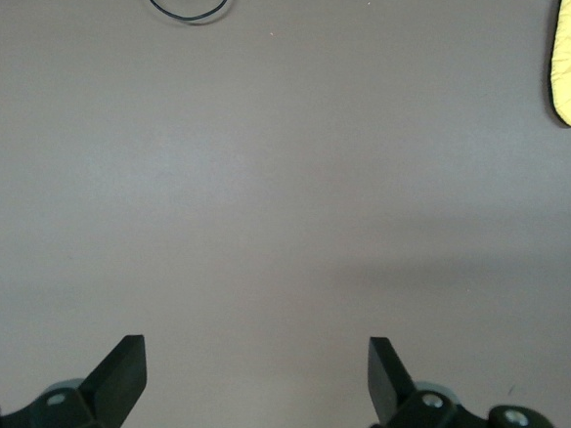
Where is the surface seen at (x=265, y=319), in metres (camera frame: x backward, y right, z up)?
(-0.614, -0.033, -0.171)

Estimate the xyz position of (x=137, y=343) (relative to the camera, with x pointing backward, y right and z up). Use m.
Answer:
(-0.145, -0.057, -0.050)

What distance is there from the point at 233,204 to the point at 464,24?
0.45 metres

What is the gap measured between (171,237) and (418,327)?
42.3 centimetres

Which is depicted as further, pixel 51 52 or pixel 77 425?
pixel 51 52

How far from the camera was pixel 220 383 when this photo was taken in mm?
624

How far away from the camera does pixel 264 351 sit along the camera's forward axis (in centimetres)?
61.8

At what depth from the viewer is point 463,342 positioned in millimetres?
604

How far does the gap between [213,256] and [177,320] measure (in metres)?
0.12

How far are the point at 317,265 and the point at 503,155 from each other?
333 mm

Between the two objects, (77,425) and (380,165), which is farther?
(380,165)

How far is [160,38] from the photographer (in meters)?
0.59

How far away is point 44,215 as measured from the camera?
2.027 ft

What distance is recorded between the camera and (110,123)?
0.60 meters

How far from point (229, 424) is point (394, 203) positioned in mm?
456

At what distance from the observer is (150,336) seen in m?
0.62

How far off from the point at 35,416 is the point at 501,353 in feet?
2.21

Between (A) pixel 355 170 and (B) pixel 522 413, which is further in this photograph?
(A) pixel 355 170

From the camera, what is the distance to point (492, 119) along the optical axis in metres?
0.58

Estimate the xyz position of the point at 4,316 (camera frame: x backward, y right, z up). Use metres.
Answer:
(-0.631, -0.478, -0.174)

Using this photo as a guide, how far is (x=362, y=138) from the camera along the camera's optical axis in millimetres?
591
